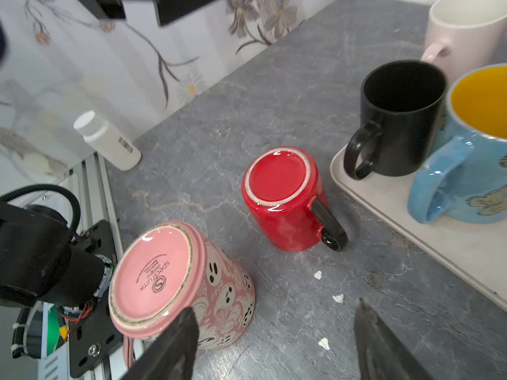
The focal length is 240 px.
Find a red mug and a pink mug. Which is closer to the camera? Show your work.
Red mug: pixel (283, 193), depth ~ 24.0 cm
Pink mug: pixel (469, 16), depth ~ 30.2 cm
Compare the depths: 24.0 < 30.2
Closer: red mug
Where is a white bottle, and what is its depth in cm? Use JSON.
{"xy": [104, 137], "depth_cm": 42.7}
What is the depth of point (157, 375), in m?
0.075
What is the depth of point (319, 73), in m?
0.485
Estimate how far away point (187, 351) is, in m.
0.087
